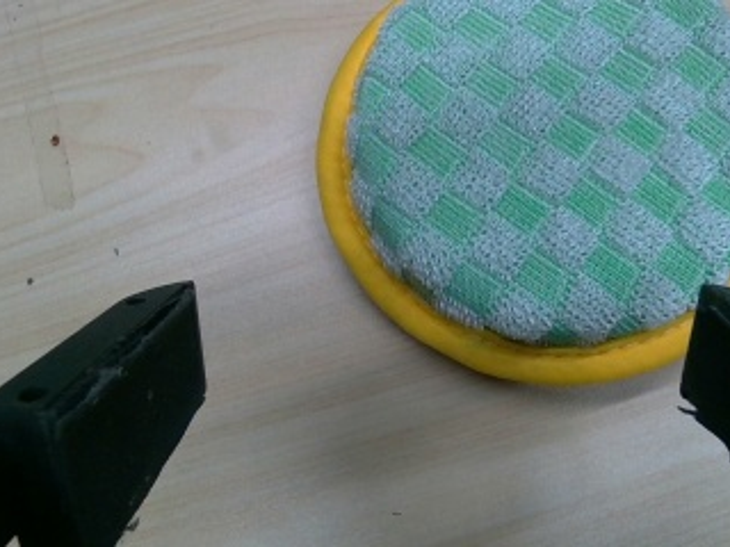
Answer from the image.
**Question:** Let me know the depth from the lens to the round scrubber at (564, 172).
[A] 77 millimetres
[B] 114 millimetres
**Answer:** B

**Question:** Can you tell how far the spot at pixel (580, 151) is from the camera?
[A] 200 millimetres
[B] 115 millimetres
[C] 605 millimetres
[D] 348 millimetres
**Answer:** B

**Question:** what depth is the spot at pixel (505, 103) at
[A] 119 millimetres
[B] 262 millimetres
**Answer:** A

